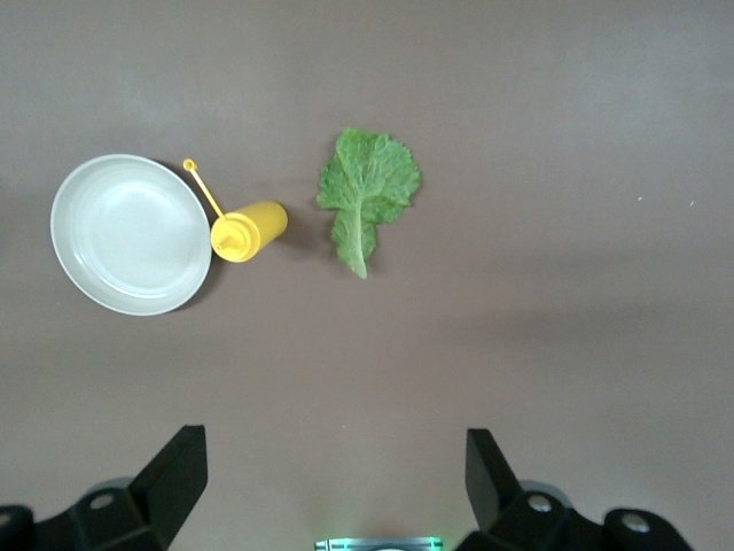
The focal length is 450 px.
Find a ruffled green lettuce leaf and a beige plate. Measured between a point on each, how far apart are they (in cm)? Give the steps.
Ruffled green lettuce leaf: at (367, 188), depth ≈ 52.4 cm
Beige plate: at (125, 234), depth ≈ 56.0 cm
Difference across the image ≈ 31.2 cm
Depth difference = 56.0 - 52.4 = 3.6 cm
Total distance = sqrt(difference across the image^2 + depth difference^2) = sqrt(31.2^2 + 3.6^2) = 31.4 cm
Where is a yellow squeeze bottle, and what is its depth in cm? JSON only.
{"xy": [247, 230], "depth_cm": 41.1}
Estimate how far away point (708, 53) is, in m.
0.50
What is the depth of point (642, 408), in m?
0.61
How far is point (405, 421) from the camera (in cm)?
62.3
